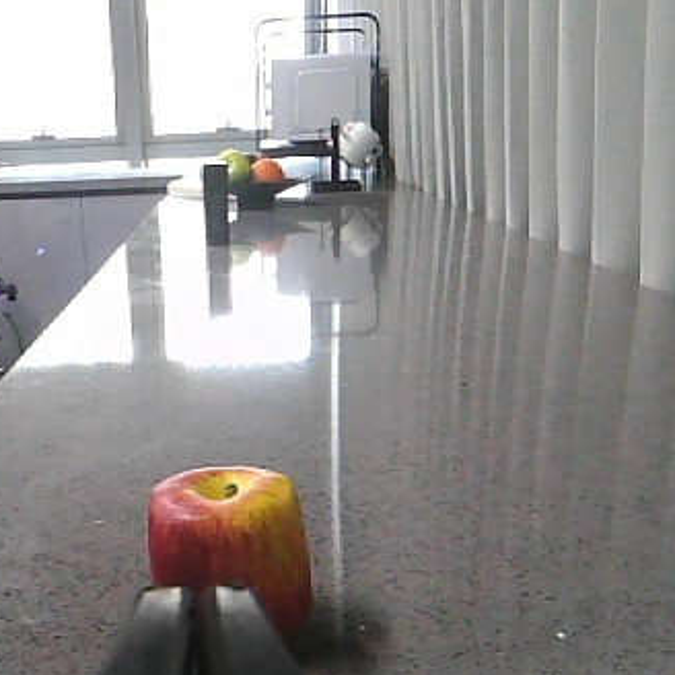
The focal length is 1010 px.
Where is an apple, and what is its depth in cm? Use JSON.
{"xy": [225, 521], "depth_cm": 37.9}
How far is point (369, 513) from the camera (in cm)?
54.0
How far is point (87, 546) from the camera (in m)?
0.518
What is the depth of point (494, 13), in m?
1.764
